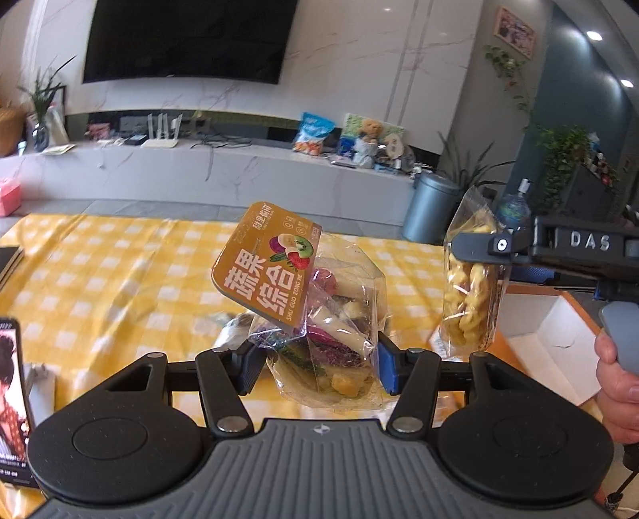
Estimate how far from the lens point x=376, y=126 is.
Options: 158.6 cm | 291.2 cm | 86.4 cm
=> 158.6 cm
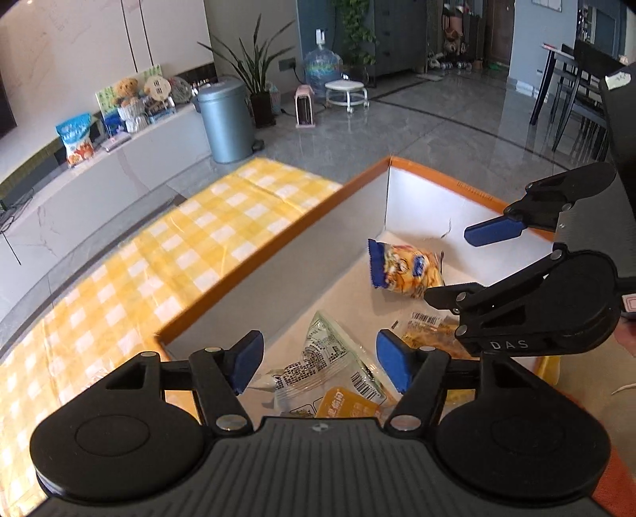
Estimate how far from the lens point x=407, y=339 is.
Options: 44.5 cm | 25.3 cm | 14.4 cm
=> 25.3 cm
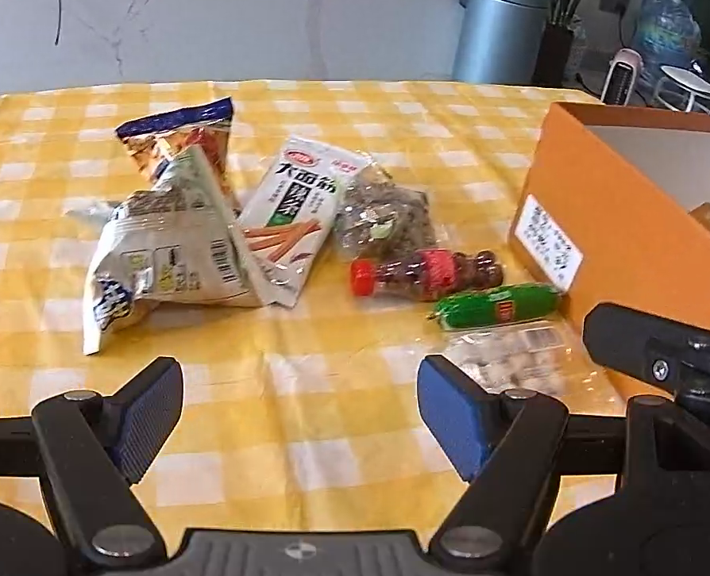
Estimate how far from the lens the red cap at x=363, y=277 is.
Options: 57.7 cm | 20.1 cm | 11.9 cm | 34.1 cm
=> 34.1 cm
